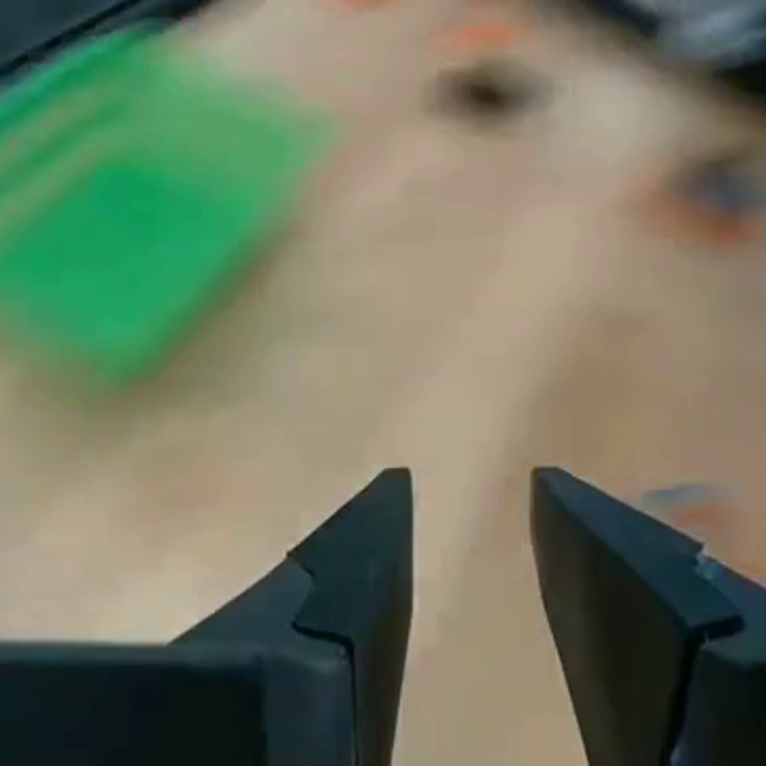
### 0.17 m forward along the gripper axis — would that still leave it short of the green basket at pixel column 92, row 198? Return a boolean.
true

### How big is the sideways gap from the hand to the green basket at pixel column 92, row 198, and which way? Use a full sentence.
The side-to-side move that centers the gripper on the green basket at pixel column 92, row 198 is 0.164 m to the left.

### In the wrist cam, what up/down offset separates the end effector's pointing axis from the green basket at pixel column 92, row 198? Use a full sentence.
The vertical component of the green basket at pixel column 92, row 198's offset from the gripper axis, in the wrist image, is 0.029 m up.

